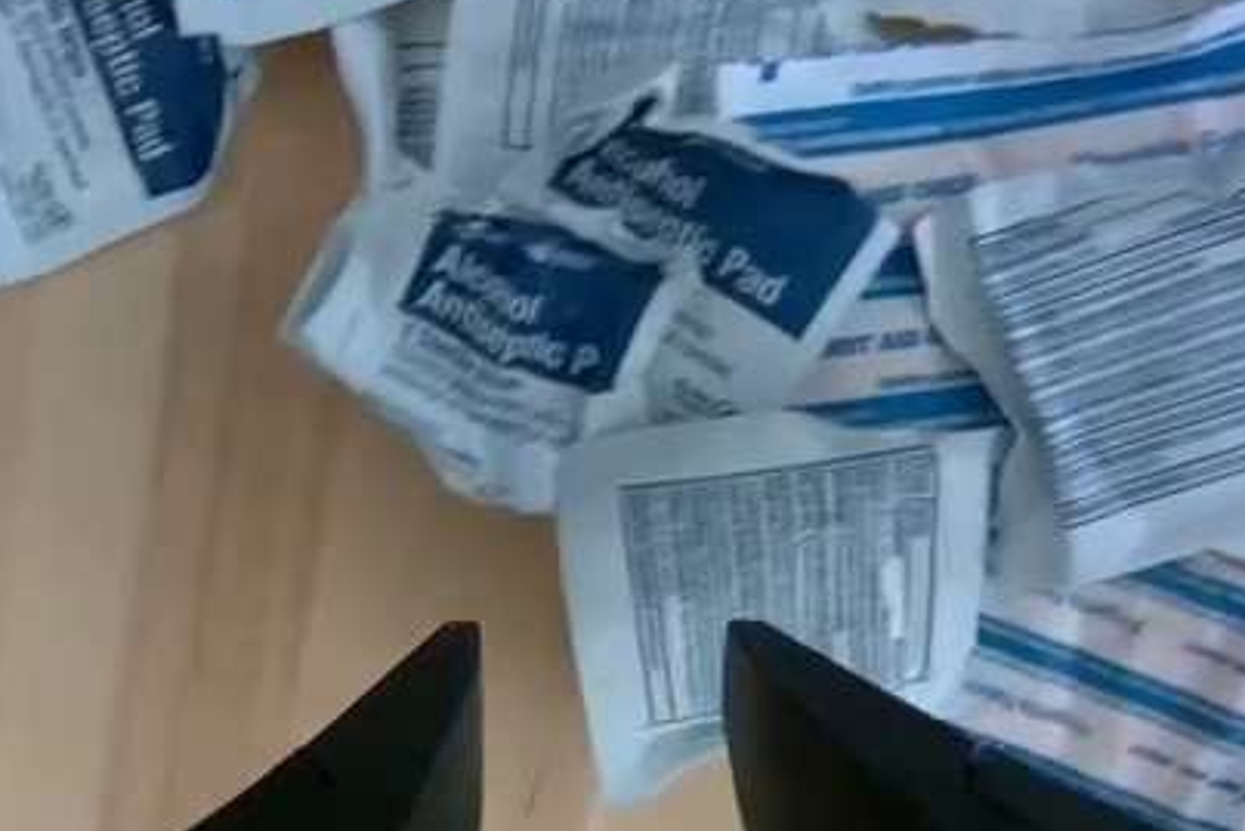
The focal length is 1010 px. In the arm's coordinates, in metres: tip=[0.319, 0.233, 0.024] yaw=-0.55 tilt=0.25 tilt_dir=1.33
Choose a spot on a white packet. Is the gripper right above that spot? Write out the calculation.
White packet: at (764, 585)
Spot straight below the gripper: (626, 638)
Error right in the image ~ 0.017 m
Error up in the image ~ 0.007 m
Image right, in the arm's axes = (cos(yaw), sin(yaw)) = (cos(-0.55), sin(-0.55)) = (0.853, -0.523)
Image up, in the arm's axes = (-sin(yaw), cos(yaw)) = (0.523, 0.853)
Move = error right * image right + error up * image up = 0.017 * (0.853, -0.523) + 0.007 * (0.523, 0.853) = (0.018, -0.003) m
Goal = tip + move = (0.319, 0.233) + (0.018, -0.003) = (0.337, 0.230) m
Length of the move = sqrt(0.018**2 + (-0.003)**2) = 0.018 m
Lined up (within 0.02 m)? 0.018 < 0.02, so yes
